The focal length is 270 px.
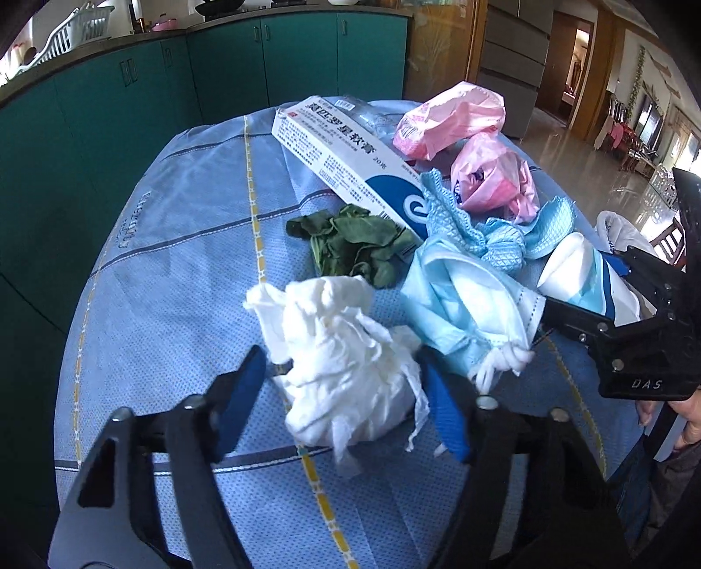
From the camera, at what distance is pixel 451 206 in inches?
6.15

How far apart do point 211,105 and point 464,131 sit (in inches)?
65.24

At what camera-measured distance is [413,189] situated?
0.164 meters

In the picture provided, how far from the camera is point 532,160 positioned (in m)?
0.294

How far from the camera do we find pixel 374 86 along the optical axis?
4.437 ft

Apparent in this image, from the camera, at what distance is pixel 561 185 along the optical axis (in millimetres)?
1252

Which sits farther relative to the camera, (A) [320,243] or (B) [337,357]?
(A) [320,243]

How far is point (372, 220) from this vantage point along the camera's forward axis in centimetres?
15.4

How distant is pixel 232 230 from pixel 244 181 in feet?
0.228

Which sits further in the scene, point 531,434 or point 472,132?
point 472,132

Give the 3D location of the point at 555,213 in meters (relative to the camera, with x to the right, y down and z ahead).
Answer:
(0.181, -0.057, 0.166)

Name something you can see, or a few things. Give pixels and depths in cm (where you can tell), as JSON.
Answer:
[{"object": "blue checked tablecloth", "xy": [175, 245], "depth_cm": 18.4}, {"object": "long white-and-blue ointment box", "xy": [346, 153], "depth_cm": 15.7}, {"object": "knotted light blue waffle-weave cloth", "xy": [491, 232], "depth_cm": 16.3}, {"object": "crumpled white paper tissue", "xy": [346, 350], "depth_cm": 9.5}, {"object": "wilted dark green leaves", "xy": [351, 245], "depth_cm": 15.5}, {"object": "folded light blue face mask", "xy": [465, 298]}]

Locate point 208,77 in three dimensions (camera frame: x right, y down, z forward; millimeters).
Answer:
(-758, -1175, 1077)

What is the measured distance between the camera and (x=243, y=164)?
253mm

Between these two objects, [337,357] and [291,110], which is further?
[291,110]

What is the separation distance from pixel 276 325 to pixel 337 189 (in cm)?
10.3

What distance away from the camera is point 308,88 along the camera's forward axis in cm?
130.3

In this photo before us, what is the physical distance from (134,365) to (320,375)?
12.6 cm
